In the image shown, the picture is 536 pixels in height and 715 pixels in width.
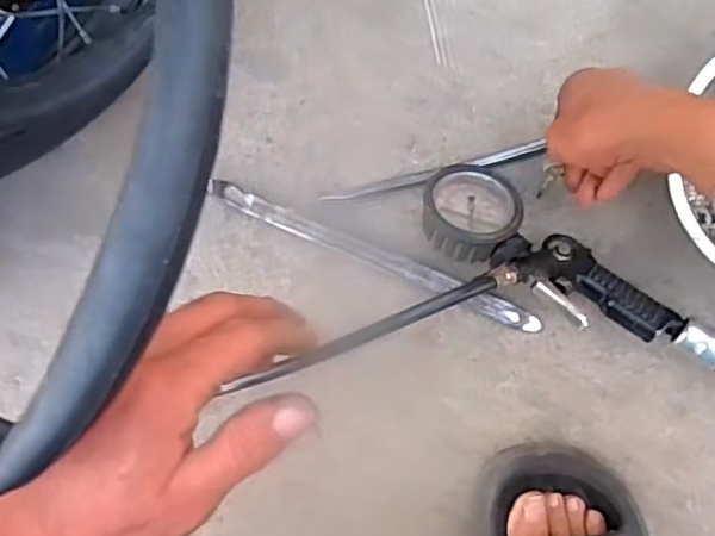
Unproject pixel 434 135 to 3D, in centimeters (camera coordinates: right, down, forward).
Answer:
(6.2, -10.7, 58.3)

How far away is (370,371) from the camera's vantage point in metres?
0.584

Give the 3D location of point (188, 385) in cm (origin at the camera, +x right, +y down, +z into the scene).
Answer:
(-6.4, 4.5, 27.5)

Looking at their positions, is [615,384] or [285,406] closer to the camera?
[285,406]

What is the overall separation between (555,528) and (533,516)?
0.018m

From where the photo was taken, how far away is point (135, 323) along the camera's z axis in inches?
8.90

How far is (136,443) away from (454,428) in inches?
14.00

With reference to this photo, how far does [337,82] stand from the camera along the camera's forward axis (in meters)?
0.601

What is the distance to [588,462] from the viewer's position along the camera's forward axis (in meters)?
0.525

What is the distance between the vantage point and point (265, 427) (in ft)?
0.894

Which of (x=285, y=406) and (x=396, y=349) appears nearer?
(x=285, y=406)

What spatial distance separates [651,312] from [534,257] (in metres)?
0.091

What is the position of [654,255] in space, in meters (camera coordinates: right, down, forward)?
(0.225, -0.009, 0.546)

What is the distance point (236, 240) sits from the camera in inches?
23.50

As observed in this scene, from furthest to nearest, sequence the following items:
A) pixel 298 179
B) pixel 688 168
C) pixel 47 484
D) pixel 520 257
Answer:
pixel 298 179
pixel 520 257
pixel 688 168
pixel 47 484

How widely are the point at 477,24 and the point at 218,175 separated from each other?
243mm

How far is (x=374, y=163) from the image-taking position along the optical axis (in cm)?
58.9

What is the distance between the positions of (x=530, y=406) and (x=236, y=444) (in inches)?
13.69

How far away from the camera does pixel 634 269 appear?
1.821ft

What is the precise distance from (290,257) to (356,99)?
0.143 metres

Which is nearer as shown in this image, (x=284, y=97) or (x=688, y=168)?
(x=688, y=168)

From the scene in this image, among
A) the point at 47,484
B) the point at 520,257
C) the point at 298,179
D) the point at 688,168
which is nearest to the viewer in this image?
the point at 47,484

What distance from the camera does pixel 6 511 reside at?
10.14 inches
